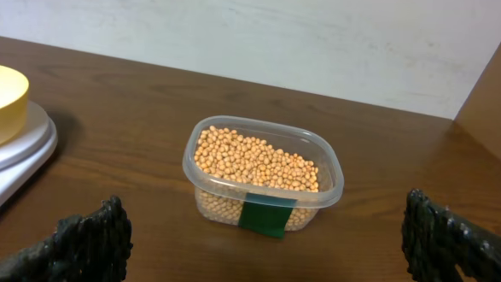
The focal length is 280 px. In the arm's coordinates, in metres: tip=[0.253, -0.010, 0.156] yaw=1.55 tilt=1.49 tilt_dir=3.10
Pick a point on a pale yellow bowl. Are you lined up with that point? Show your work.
Pale yellow bowl: at (9, 85)
Going straight down, the gripper lands: below the image
Error right in the image ≈ -0.245 m
Error up in the image ≈ 0.197 m
Image right, in the arm's axes = (cos(yaw), sin(yaw)) = (cos(1.55), sin(1.55)) = (0.021, 1.000)
Image up, in the arm's axes = (-sin(yaw), cos(yaw)) = (-1.000, 0.021)
Move = error right × image right + error up × image up = -0.245 × (0.021, 1.000) + 0.197 × (-1.000, 0.021) = (-0.202, -0.241) m
New position = tip + move = (0.253, -0.010) + (-0.202, -0.241) = (0.051, -0.251) m
Length of the move = √((-0.202)² + (-0.241)²) = 0.314 m
Lined up (within 0.02 m)? 0.314 ≥ 0.02, so no
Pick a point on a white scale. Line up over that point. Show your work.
White scale: at (19, 156)
Going straight down, the gripper lands: below the image
Error right in the image ≈ -0.214 m
Error up in the image ≈ 0.151 m
Image right, in the arm's axes = (cos(yaw), sin(yaw)) = (cos(1.55), sin(1.55)) = (0.021, 1.000)
Image up, in the arm's axes = (-sin(yaw), cos(yaw)) = (-1.000, 0.021)
Move = error right × image right + error up × image up = -0.214 × (0.021, 1.000) + 0.151 × (-1.000, 0.021) = (-0.155, -0.211) m
New position = tip + move = (0.253, -0.010) + (-0.155, -0.211) = (0.098, -0.221) m
Length of the move = √((-0.155)² + (-0.211)²) = 0.262 m
Lined up to begin with (within 0.02 m)? 0.262 ≥ 0.02, so no
